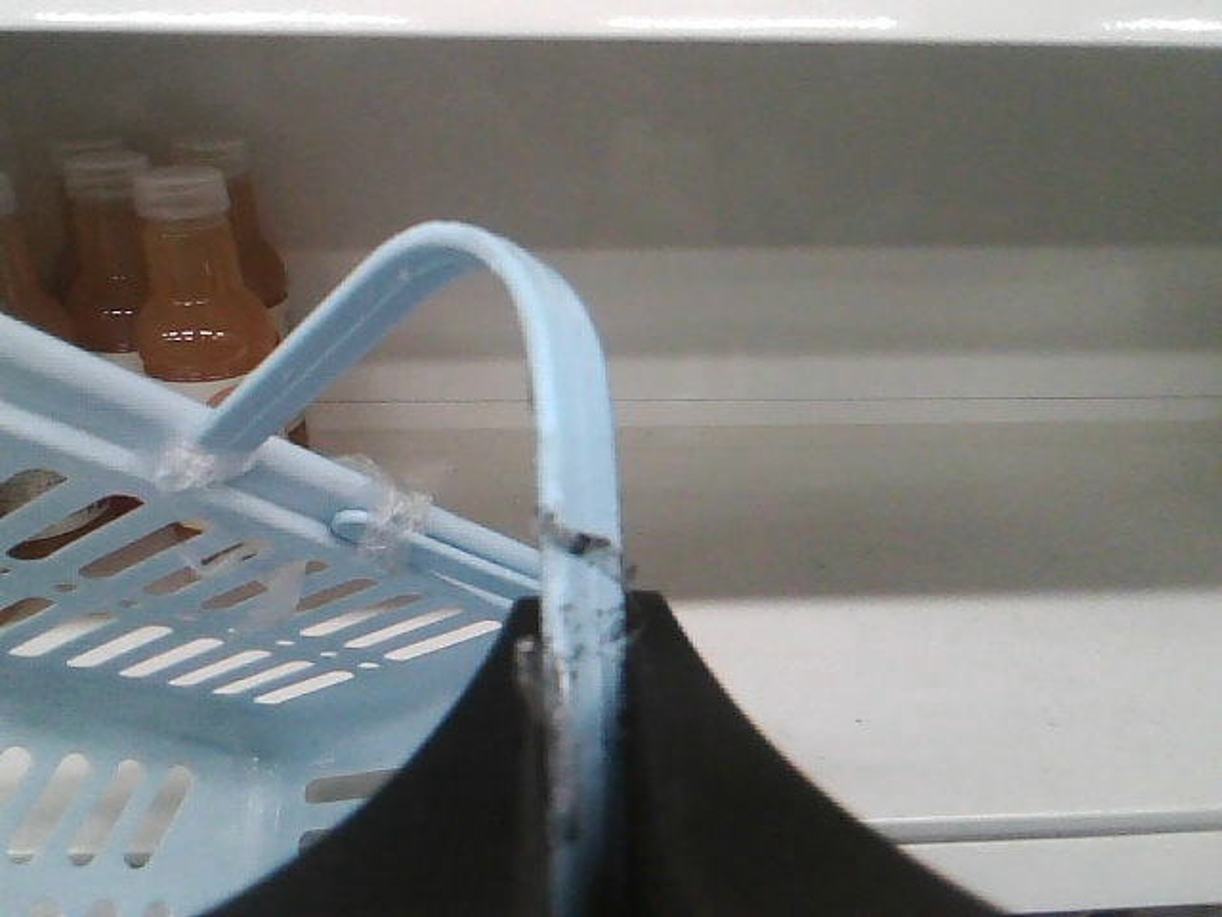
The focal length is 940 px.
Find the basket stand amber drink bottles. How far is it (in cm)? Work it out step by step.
Position in the image: (182, 287)
Edges: (207, 167), (207, 383)
Span in the image = 383 - 167 = 216 px
Real span ~ 9.1 cm
Depth = focal length * real span / span in the image = 940 * 9.1 / 216 = 39.6 cm
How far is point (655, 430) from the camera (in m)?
0.586
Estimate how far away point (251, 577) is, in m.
0.209
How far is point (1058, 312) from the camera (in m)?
0.635
